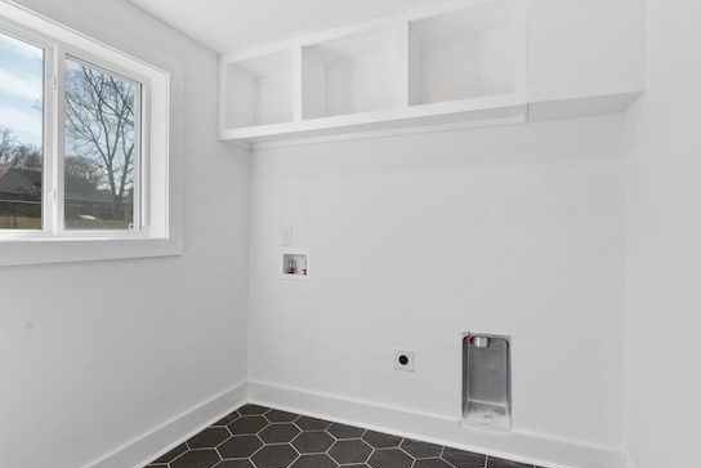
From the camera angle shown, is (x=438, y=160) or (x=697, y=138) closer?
(x=697, y=138)

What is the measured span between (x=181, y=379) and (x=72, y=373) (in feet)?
1.98

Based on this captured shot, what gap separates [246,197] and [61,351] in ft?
4.39

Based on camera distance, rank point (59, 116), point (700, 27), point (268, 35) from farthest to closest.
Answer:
point (268, 35) → point (59, 116) → point (700, 27)

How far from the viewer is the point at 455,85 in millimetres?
2060

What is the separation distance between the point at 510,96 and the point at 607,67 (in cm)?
38

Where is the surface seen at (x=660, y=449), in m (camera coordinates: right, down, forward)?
(1.11, 0.77, 1.29)

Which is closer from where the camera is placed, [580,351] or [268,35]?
[580,351]

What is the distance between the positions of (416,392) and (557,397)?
2.41 ft

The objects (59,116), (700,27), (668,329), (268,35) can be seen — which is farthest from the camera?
(268,35)

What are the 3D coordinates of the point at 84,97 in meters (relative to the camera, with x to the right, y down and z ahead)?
(-1.25, -0.65, 1.85)

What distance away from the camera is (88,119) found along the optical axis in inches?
73.6

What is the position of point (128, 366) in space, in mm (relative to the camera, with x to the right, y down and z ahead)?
(-1088, 654, 1925)

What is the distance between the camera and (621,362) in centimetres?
173

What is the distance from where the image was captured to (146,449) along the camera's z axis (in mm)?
1979

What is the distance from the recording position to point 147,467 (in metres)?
1.94

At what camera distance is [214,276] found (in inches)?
95.2

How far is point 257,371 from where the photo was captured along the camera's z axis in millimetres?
2648

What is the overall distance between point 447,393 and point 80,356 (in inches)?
70.8

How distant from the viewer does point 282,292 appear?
256 centimetres

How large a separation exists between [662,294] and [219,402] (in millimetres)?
2407

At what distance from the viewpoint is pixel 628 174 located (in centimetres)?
169
